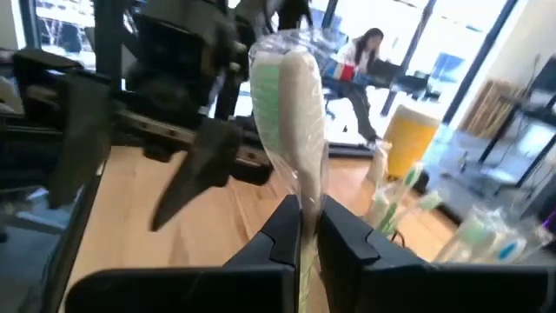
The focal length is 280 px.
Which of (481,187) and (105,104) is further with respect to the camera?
(481,187)

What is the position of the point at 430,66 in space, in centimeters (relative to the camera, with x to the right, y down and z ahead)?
(213.8, -130.6, 404.6)

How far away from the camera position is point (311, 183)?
9.0cm

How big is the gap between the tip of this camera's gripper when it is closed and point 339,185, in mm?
585

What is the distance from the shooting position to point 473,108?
14.236ft

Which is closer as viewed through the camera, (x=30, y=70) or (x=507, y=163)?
(x=30, y=70)

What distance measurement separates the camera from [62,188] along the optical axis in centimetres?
14.3

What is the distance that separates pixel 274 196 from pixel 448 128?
4940 mm

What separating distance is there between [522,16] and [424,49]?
4.198 ft

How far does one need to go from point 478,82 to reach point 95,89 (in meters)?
5.14

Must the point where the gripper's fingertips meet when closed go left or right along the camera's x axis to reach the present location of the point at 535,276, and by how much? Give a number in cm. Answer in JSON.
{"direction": "right", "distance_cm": 2.1}

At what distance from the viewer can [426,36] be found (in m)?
3.85

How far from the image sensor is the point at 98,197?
1.437 feet

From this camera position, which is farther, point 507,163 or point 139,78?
point 507,163

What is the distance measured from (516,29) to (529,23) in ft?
0.47

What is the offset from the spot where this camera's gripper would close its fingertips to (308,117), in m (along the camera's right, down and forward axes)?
(-0.003, -0.030, -0.025)

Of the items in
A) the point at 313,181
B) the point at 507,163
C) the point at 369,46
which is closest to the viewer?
the point at 313,181

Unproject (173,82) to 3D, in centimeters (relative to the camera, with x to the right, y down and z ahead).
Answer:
(-7.9, -5.3, 20.0)

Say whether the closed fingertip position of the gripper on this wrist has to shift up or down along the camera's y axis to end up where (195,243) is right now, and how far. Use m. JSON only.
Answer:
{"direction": "down", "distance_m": 0.110}

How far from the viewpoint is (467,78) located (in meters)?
4.20

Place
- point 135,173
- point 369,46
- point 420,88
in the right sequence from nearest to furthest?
point 135,173 → point 369,46 → point 420,88

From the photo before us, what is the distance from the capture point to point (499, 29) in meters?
3.86

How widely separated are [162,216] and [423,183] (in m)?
0.78

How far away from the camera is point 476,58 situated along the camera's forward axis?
409.5 centimetres

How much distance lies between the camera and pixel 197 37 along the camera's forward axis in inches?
6.95

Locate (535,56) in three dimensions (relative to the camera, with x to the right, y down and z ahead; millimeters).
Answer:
(3282, -1294, 3612)

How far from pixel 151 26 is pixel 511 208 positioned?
3.73 metres
